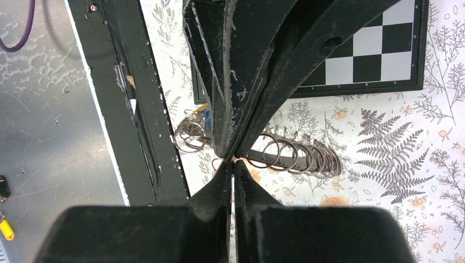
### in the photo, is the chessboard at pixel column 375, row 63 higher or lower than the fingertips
The chessboard at pixel column 375, row 63 is higher in the photo.

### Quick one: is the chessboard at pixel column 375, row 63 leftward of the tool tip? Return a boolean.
False

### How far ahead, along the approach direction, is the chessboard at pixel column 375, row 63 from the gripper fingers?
0.192 m more.

